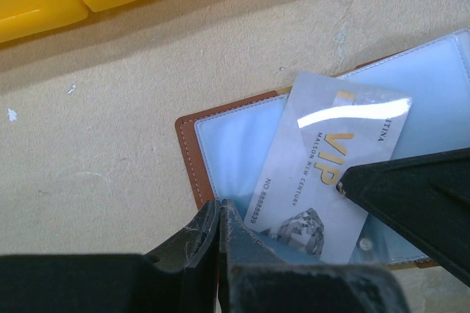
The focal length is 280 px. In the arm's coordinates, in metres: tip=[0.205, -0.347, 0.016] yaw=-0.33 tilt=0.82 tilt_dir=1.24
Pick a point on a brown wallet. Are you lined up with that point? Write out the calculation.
Brown wallet: at (201, 185)
Where the gripper would land if lowered vertically: (221, 203)
Error right in the image ≈ -0.011 m
Error up in the image ≈ 0.010 m
Image right, in the arm's axes = (cos(yaw), sin(yaw)) = (cos(-0.33), sin(-0.33)) = (0.946, -0.324)
Image up, in the arm's axes = (-sin(yaw), cos(yaw)) = (0.324, 0.946)
Move = error right · image right + error up · image up = -0.011 · (0.946, -0.324) + 0.010 · (0.324, 0.946) = (-0.007, 0.013) m
Target = tip + move = (0.205, -0.347) + (-0.007, 0.013) = (0.198, -0.334) m
Distance to move = √((-0.007)² + 0.013²) = 0.015 m
Lined up (within 0.02 m)? 0.015 < 0.02, so yes
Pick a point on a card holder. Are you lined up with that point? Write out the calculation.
Card holder: at (445, 72)
Where the gripper would land if lowered vertically: (221, 203)
Error right in the image ≈ 0.114 m
Error up in the image ≈ 0.069 m
Image right, in the arm's axes = (cos(yaw), sin(yaw)) = (cos(-0.33), sin(-0.33)) = (0.946, -0.324)
Image up, in the arm's axes = (-sin(yaw), cos(yaw)) = (0.324, 0.946)
Move = error right · image right + error up · image up = 0.114 · (0.946, -0.324) + 0.069 · (0.324, 0.946) = (0.130, 0.028) m
Target = tip + move = (0.205, -0.347) + (0.130, 0.028) = (0.335, -0.319) m
Distance to move = √(0.130² + 0.028²) = 0.133 m
Lined up (within 0.02 m)? 0.133 ≥ 0.02, so no
